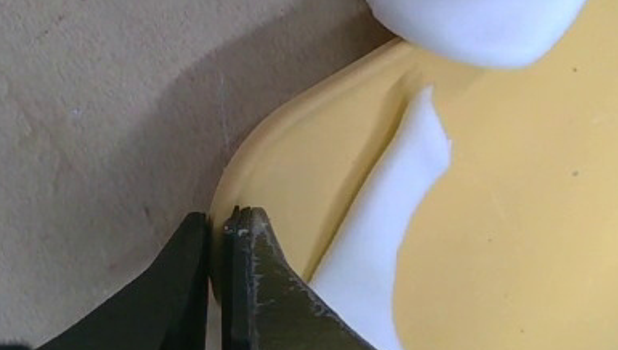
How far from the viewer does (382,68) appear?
0.533 ft

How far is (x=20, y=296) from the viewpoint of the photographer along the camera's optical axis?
0.499 feet

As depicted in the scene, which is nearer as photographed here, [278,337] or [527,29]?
[278,337]

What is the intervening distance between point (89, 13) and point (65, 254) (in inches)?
2.13

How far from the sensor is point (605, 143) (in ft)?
0.66

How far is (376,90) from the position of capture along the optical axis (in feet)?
0.54

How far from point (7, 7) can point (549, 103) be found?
0.451 feet

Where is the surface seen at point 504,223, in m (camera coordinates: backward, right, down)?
(-0.192, 0.052, 0.013)

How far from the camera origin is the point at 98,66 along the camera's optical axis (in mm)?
145

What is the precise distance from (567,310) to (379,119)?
9.1cm

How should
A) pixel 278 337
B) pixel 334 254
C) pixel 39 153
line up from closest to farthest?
pixel 278 337 < pixel 39 153 < pixel 334 254

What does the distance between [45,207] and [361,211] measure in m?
0.07

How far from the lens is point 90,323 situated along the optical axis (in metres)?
0.09

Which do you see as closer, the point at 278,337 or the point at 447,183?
the point at 278,337

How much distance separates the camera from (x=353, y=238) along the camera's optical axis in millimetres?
168

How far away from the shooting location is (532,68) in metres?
0.18

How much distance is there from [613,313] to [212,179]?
5.37 inches

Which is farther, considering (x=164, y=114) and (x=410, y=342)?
(x=410, y=342)

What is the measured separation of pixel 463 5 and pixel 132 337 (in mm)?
98

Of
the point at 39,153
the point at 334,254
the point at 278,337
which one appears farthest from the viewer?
the point at 334,254

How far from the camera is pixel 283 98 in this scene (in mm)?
166

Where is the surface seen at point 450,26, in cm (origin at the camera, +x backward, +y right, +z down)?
(-14.6, 3.0, -3.2)

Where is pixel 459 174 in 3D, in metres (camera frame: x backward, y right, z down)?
(-0.181, 0.038, -0.001)
